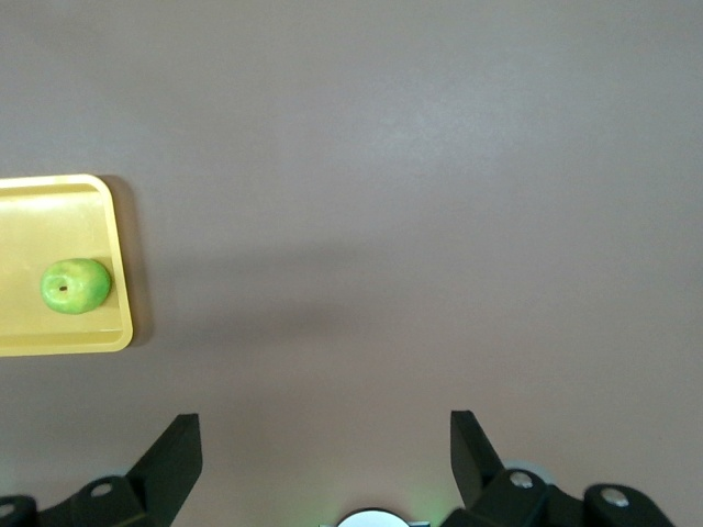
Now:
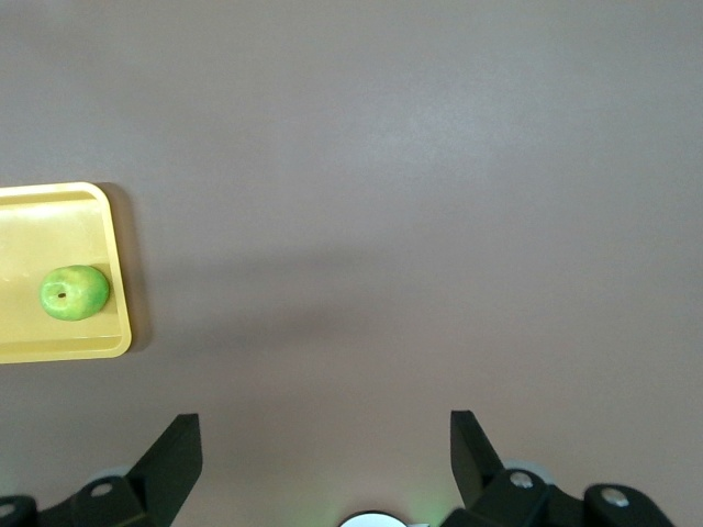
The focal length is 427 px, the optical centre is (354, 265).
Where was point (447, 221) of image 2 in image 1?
[453, 218]
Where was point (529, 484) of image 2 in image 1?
on the gripper
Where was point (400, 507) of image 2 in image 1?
[400, 505]
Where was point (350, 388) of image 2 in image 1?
[353, 385]
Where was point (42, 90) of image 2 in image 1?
[44, 80]
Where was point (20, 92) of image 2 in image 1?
[22, 82]
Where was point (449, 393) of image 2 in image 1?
[451, 392]
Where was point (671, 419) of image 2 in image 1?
[674, 421]
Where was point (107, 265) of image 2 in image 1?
[108, 258]
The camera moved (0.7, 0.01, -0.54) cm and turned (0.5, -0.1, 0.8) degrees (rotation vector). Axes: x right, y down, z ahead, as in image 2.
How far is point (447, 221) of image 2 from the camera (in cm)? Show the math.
Match in image 1: (453, 218)
Lens distortion: small
Corrected for the turn = (453, 218) rotated by (-0.5, 0.1, -0.8) degrees = (453, 220)
Disparity in x = 453 - 447 = 6 px, too small to triangulate
Depth ≈ 61.5 cm
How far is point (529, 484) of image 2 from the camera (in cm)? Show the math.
Match in image 1: it moves with the camera, so can't triangulate
Depth ≈ 10.2 cm
